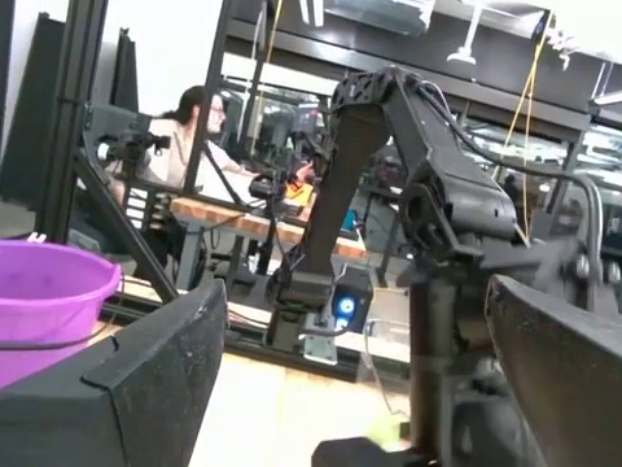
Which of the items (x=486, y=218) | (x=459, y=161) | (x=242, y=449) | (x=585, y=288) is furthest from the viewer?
(x=242, y=449)

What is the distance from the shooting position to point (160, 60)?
3.295 meters

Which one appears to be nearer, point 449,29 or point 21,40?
point 21,40

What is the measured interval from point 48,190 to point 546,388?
649 mm

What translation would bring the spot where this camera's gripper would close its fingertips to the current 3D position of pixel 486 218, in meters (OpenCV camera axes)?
(0.107, -0.028, 0.176)

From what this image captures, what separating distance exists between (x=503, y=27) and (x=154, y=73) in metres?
3.292

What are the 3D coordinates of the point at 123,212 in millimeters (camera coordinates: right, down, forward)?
(-264, -31, 600)

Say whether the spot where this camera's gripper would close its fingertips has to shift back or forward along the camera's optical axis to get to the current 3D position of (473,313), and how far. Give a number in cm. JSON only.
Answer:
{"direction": "forward", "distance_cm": 14.3}

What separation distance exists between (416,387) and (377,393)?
1.165ft

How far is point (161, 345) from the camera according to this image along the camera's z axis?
7.2 cm

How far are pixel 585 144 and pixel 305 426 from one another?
5004 mm

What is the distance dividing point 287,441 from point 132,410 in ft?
1.478

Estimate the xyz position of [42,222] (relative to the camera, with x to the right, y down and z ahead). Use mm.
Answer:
(-371, -15, 588)

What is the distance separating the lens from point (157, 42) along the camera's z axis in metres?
3.269

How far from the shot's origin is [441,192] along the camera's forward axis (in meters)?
0.285

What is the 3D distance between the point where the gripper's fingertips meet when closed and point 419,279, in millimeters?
190

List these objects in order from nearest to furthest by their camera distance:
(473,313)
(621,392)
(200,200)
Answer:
(621,392), (473,313), (200,200)

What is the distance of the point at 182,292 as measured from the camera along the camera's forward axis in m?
0.653

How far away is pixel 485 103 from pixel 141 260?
4318mm

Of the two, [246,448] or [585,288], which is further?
[246,448]

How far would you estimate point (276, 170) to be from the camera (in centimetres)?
159.2

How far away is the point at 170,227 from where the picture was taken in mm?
1746

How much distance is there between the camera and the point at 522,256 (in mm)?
233

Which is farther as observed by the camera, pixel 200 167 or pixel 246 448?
pixel 200 167

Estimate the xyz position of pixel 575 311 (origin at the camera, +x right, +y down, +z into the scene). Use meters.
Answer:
(0.053, 0.016, 0.081)

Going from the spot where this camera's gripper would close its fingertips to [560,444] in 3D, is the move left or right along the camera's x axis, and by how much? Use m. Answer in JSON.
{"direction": "right", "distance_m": 0.033}

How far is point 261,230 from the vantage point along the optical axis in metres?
1.617
